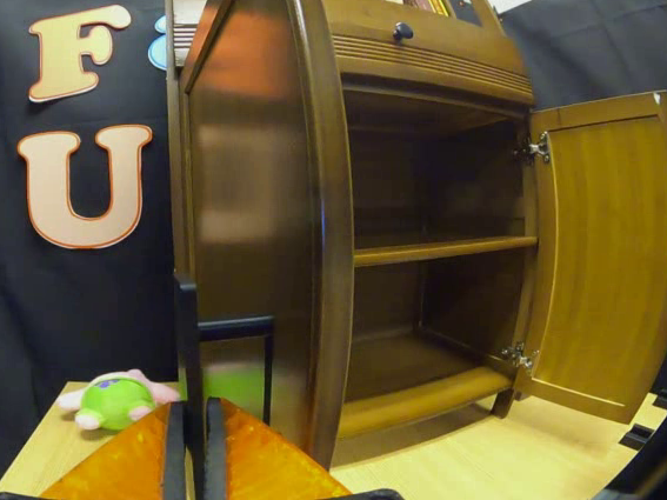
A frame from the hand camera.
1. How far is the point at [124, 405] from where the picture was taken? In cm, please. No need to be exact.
53 cm.
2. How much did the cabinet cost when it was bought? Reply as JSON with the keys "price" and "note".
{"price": null, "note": "The photo doesn't show what the cabinet cost."}
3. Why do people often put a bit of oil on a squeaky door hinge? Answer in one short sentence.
Oil reduces the friction that makes the hinge squeak.
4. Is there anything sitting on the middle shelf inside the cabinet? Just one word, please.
No
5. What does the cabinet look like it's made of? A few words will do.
Brown wood or wood veneer
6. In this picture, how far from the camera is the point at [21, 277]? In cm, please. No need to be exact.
64 cm.
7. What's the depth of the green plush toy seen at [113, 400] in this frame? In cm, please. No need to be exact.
53 cm.
